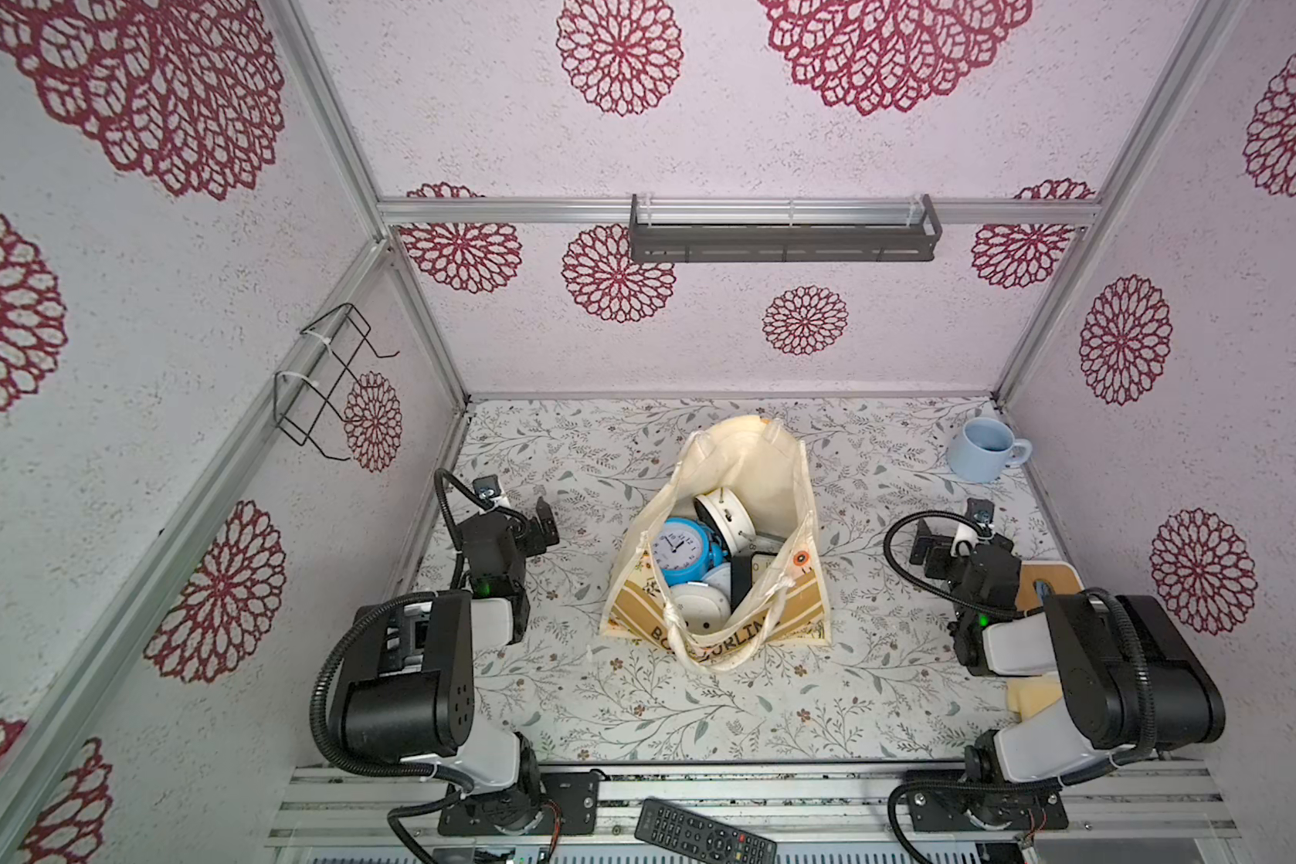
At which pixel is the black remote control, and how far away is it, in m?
(659, 822), 0.723 m
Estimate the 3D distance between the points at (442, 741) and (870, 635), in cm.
65.4
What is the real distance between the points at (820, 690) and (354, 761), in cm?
61.1
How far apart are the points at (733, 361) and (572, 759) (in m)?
0.78
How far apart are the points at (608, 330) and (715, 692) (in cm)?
69.9
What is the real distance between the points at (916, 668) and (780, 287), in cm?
69.5
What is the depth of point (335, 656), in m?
0.44
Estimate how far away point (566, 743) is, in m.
0.81
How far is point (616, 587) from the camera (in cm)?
78.3
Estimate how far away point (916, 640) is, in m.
0.90
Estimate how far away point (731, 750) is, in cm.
79.9
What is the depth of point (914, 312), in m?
1.13
